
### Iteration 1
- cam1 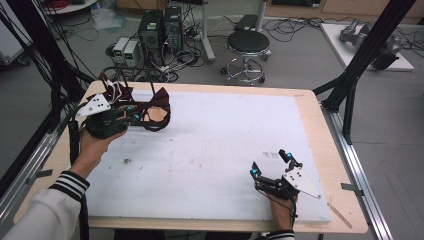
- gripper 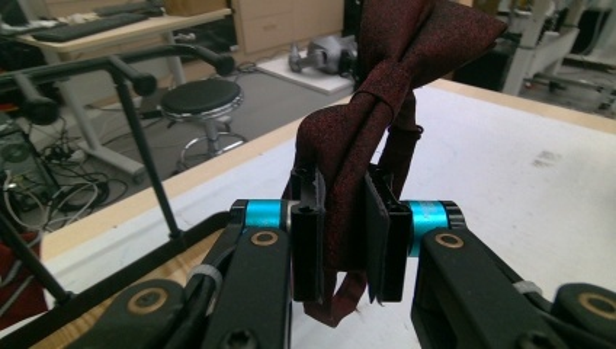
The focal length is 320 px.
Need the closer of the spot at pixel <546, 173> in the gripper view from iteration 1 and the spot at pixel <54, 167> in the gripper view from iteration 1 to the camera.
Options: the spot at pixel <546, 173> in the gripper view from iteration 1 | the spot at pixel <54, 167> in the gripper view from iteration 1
the spot at pixel <546, 173> in the gripper view from iteration 1

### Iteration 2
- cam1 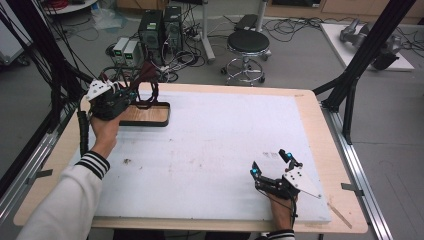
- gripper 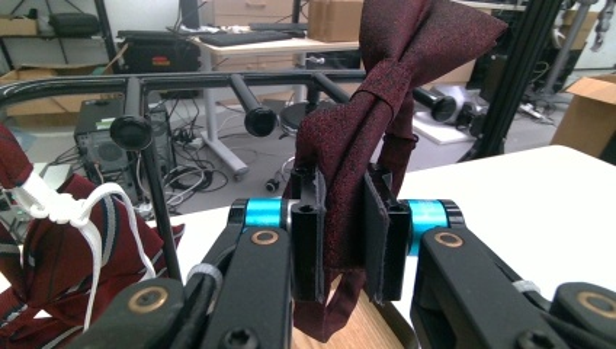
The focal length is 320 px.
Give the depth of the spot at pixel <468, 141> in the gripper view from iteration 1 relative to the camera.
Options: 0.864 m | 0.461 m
0.461 m

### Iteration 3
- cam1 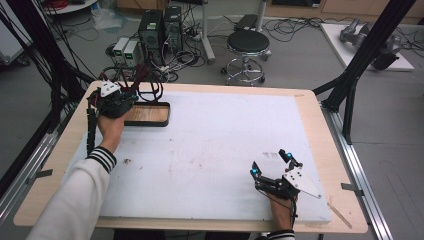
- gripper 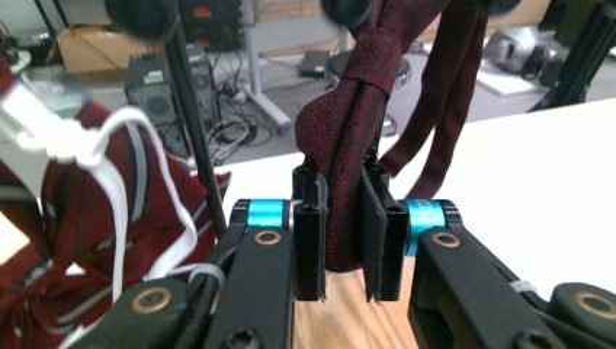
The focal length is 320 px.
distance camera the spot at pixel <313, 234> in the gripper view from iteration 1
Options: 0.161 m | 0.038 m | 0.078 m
0.078 m
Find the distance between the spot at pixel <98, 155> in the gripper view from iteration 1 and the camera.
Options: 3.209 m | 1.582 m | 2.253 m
1.582 m
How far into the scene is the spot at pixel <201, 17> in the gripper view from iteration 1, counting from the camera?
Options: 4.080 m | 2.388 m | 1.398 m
1.398 m
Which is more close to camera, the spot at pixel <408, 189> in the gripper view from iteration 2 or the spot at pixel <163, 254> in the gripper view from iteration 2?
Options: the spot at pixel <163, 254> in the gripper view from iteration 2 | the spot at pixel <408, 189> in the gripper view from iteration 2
the spot at pixel <163, 254> in the gripper view from iteration 2
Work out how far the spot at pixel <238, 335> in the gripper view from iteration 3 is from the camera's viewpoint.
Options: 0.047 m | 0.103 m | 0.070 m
0.047 m
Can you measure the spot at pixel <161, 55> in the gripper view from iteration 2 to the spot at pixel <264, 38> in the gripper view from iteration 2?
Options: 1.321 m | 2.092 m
1.321 m
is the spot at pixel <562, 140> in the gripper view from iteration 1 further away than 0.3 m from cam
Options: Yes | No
Yes
